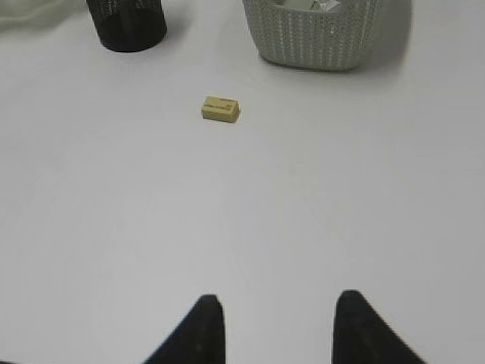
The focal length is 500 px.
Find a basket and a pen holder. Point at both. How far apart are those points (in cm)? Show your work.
Basket: at (315, 36), depth ≈ 49.1 cm
Pen holder: at (126, 24), depth ≈ 53.8 cm
Gap across the image ≈ 20.0 cm
Depth gap = 53.8 - 49.1 = 4.7 cm
Distance = sqrt(gap across the image^2 + depth gap^2) = sqrt(20.0^2 + 4.7^2) = 20.5 cm
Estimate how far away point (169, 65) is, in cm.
54.6
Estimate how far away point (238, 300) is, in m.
0.37
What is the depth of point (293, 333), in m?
0.35
